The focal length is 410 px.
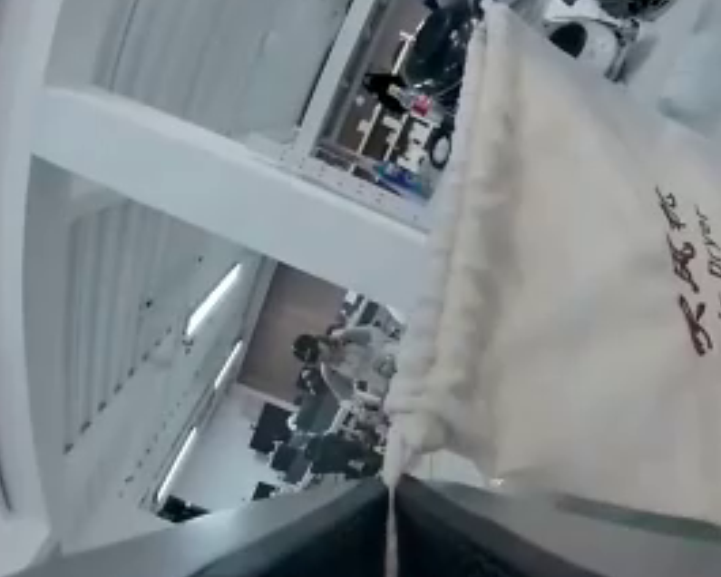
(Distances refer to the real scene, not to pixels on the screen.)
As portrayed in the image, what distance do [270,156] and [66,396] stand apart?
229.8 centimetres

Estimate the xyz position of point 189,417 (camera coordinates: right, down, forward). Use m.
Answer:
(-2.275, 1.713, 5.165)

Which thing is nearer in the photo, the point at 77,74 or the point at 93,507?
the point at 77,74

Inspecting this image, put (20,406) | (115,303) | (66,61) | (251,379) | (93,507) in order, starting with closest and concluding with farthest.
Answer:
(66,61), (20,406), (115,303), (93,507), (251,379)

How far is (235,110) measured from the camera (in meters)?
3.020

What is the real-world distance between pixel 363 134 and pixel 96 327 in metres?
4.653

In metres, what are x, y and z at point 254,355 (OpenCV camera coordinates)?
(-1.790, 1.128, 6.829)

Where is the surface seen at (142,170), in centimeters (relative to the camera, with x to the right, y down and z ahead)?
(-61.8, -33.1, 107.4)

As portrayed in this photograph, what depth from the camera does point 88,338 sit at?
2.399 m

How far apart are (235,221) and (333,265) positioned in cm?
30.3

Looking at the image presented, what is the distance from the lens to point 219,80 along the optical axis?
254.6 cm

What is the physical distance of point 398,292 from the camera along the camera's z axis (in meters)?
1.196

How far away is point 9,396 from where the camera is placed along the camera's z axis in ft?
4.936

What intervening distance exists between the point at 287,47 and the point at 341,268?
3023 mm

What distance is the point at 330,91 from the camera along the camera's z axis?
3.448ft

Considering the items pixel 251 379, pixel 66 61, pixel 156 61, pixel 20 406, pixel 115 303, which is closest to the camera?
pixel 66 61

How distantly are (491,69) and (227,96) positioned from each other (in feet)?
10.058

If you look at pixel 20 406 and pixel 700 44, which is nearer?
pixel 700 44

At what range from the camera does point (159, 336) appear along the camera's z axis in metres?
3.674

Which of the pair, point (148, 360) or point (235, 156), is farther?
point (148, 360)

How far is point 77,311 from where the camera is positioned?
7.117 ft

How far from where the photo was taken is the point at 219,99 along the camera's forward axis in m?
2.685

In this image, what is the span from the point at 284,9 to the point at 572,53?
2560 mm
